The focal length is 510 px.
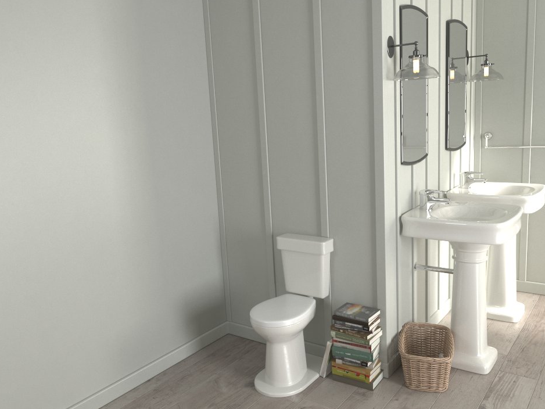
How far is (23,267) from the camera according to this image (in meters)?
2.34

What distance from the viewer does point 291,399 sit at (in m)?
2.75

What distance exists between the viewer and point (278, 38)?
2.95 meters

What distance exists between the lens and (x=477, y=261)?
2.89m

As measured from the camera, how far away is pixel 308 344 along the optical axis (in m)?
3.20

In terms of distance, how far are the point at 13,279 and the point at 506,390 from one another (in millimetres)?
2540

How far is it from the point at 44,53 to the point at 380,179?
1.78 metres

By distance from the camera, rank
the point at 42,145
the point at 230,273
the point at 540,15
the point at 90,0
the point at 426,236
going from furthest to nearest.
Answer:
the point at 540,15 > the point at 230,273 > the point at 426,236 > the point at 90,0 > the point at 42,145

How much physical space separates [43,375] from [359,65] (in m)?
2.23

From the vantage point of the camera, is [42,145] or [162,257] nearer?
[42,145]

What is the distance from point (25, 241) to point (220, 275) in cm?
145

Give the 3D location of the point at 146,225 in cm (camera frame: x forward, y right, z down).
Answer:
(294, -73, 12)

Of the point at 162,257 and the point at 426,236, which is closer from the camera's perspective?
the point at 426,236

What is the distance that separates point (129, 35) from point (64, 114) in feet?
2.00

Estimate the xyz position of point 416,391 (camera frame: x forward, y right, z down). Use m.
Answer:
(2.79, 0.77, 1.00)

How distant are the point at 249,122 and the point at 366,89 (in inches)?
31.2

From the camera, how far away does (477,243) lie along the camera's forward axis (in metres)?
2.68

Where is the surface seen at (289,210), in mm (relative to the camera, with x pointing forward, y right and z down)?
(3117, 103, 33)

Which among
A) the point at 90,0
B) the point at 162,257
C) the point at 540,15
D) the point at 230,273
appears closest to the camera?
the point at 90,0

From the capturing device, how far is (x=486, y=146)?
4.05 meters

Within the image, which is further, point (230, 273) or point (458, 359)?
point (230, 273)

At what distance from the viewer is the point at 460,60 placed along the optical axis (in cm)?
364

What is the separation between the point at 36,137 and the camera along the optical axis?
7.72 feet
